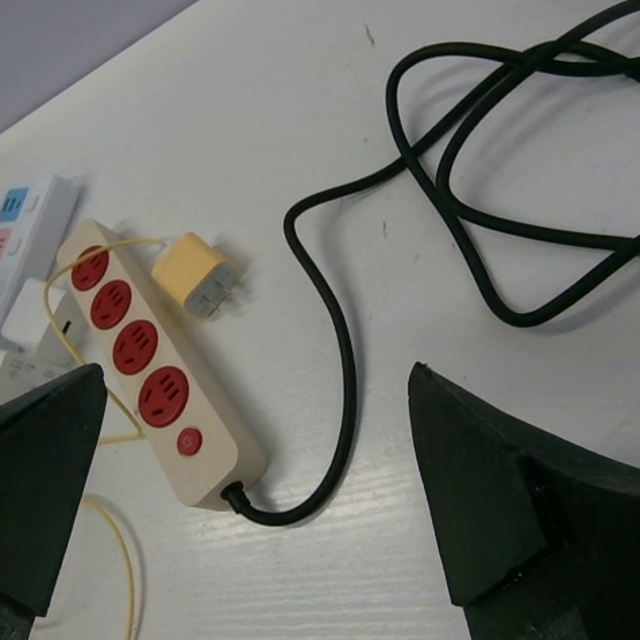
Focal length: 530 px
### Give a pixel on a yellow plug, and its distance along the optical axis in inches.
(196, 274), 13.2 inches

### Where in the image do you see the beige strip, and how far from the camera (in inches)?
(155, 371), 12.6 inches

